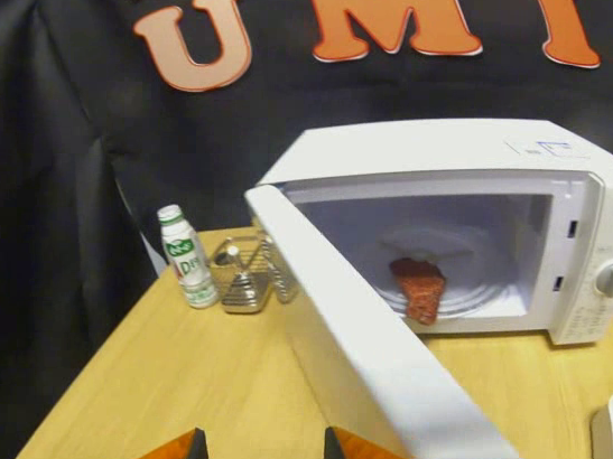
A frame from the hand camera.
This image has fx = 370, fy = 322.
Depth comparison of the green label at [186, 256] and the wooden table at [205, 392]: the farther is the green label.
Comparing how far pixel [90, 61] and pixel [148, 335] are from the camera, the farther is pixel [90, 61].
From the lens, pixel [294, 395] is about 386 mm away.
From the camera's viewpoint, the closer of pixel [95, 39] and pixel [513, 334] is pixel [513, 334].
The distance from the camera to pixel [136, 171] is 922 mm.
